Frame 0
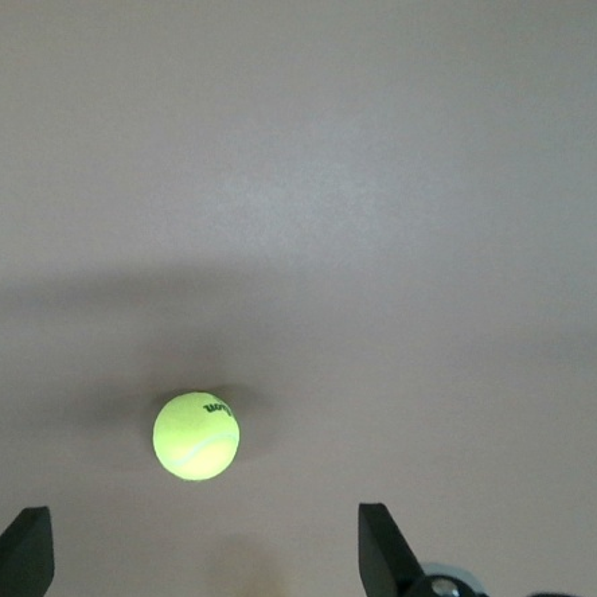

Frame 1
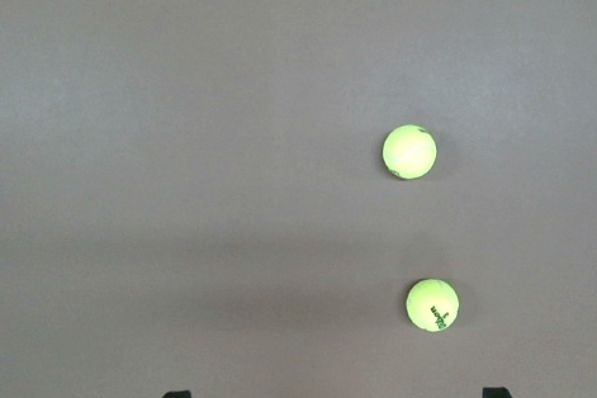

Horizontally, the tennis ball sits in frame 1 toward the right.
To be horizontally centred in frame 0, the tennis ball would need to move right.
